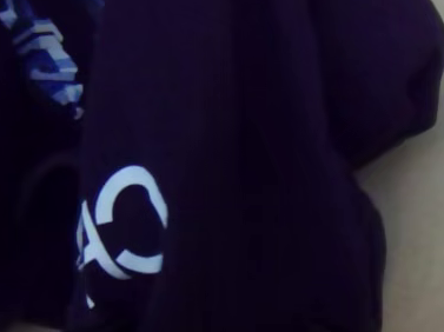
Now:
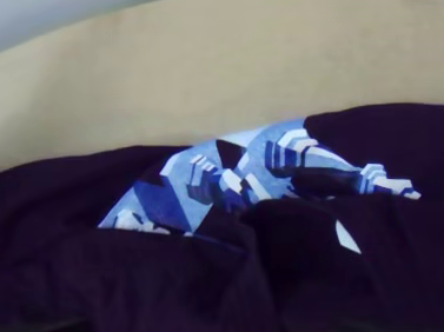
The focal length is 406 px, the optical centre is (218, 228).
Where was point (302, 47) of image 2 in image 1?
out of view
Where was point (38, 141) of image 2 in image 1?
out of view
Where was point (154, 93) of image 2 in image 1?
out of view
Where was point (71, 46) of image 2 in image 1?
out of view
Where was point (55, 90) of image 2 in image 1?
out of view
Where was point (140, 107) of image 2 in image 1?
out of view
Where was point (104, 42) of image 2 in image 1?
out of view
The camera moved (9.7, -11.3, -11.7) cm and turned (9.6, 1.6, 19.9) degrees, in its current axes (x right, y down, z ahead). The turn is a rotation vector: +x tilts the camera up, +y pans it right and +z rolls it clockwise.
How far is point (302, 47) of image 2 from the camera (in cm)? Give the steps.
In image 1: out of view, so can't triangulate
Depth ≈ 30.0 cm
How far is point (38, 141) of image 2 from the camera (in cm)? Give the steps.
In image 1: out of view, so can't triangulate
Depth ≈ 36.9 cm
